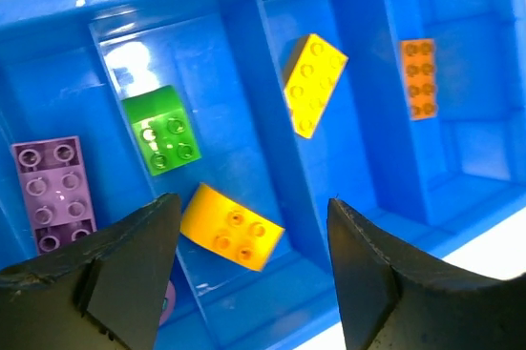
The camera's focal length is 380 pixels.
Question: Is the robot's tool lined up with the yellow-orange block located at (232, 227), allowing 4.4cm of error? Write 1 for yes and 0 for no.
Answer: 0

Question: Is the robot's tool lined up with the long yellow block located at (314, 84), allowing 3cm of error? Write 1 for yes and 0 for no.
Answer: 0

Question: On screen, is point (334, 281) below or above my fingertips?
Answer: Point (334, 281) appears below the fingertips in the picture.

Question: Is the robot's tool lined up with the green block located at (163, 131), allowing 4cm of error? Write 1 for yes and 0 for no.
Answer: 0

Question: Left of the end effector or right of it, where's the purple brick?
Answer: For the purple brick, it's left.

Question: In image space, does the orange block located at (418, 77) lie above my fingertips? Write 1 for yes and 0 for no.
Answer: 1.

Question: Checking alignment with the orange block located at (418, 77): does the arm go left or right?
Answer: Looks like right.

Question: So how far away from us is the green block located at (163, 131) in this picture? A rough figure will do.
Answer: About 22cm.

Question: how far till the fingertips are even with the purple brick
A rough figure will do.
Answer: 3cm ahead.

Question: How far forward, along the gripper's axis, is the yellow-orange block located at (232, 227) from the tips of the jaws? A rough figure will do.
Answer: 3cm forward.

